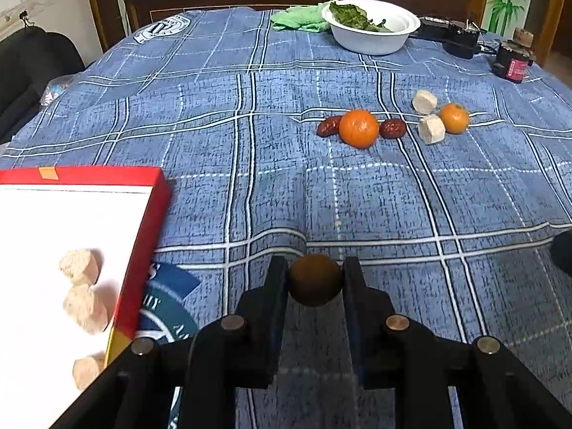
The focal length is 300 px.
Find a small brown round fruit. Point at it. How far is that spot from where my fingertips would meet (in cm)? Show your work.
Where the fingertips would meet: pixel (313, 266), depth ≈ 13.1 cm
Small brown round fruit: pixel (316, 280), depth ≈ 10.9 cm
Ahead = object depth - fingertip depth = 10.9 - 13.1 = -2.2 cm
Right of the fingertips ≈ 0.1 cm
Down from the fingertips ≈ 0.0 cm
Distance = √(ahead² + right² + down²) = √((-2.2)² + 0.1² + 0.0²) = 2.2 cm
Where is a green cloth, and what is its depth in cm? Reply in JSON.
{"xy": [298, 18], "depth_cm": 46.5}
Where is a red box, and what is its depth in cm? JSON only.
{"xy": [156, 194], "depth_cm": 18.4}
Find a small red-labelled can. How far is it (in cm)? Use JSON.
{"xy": [514, 64], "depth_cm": 35.5}
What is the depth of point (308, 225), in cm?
19.6
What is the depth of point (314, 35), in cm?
43.9
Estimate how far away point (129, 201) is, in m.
0.202
